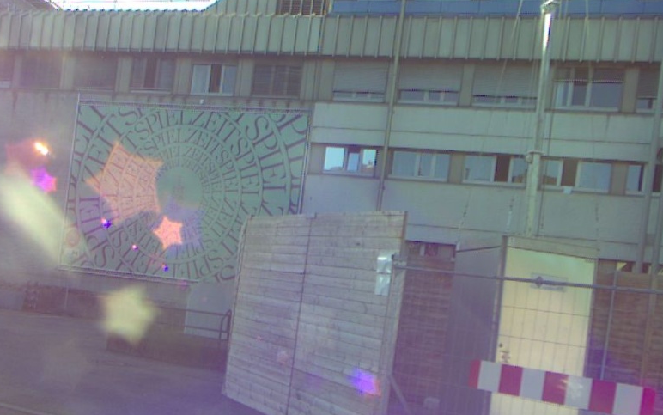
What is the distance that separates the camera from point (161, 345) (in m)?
16.2

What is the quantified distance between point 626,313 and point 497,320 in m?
7.13

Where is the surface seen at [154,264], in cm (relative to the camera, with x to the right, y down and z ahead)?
(-664, 200, 3112)

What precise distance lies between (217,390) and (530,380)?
595cm

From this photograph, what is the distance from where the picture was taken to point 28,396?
9651 mm

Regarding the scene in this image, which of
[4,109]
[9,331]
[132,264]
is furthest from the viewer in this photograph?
[4,109]

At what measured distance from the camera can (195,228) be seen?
30934 millimetres

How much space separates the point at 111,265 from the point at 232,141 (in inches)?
254

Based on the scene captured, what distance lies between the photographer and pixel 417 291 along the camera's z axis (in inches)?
602

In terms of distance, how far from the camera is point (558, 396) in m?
7.29

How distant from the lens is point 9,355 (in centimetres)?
1333

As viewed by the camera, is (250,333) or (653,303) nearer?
(250,333)

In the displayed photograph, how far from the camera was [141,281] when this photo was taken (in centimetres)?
3124

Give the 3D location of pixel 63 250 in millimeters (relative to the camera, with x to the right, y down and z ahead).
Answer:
(-8992, 1341, 27723)

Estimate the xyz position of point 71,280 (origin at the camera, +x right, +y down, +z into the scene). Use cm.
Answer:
(-1006, 266, 3188)

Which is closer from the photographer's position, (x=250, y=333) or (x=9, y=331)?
(x=250, y=333)

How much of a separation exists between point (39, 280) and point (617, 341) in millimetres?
20736

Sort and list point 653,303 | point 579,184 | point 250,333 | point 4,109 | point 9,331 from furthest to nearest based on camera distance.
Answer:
point 4,109
point 579,184
point 9,331
point 653,303
point 250,333

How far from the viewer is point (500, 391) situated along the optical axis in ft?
25.0

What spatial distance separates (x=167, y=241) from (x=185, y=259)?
1046mm

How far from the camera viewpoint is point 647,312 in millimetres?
14337

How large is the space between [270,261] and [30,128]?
2493 cm

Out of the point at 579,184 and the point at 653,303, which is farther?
the point at 579,184
